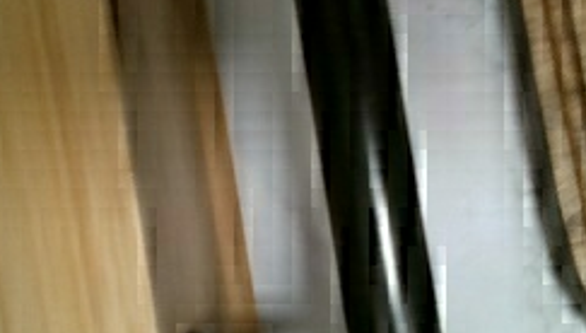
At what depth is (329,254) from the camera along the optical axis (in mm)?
255

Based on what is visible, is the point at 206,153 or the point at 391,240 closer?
the point at 391,240

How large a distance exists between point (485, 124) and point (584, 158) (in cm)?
3.3

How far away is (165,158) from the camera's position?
16.5 cm

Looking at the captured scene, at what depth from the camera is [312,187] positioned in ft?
0.837

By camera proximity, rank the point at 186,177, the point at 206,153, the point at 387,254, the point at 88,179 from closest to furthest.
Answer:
the point at 88,179 → the point at 387,254 → the point at 186,177 → the point at 206,153

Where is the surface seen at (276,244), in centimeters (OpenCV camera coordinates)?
(-0.6, 2.7, 25.5)

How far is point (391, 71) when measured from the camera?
0.165 m

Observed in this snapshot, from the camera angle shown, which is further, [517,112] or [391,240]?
[517,112]

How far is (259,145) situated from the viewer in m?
0.255

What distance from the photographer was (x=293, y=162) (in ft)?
0.837

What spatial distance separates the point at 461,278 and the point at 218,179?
3.51 inches

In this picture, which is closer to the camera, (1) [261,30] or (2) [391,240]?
(2) [391,240]

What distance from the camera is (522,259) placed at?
250mm

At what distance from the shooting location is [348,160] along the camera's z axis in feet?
0.537

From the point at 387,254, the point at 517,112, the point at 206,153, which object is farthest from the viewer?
the point at 517,112

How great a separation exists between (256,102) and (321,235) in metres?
0.051

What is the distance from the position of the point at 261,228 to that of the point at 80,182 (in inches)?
5.24

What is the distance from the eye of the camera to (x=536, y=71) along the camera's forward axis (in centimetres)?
23.4

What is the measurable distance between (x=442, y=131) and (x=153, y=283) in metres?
0.149

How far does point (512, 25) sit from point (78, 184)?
0.172 metres

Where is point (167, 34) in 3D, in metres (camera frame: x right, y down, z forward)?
(-0.033, -0.034, 0.192)

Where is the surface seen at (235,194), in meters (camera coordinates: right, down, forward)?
(-0.019, 0.009, 0.245)
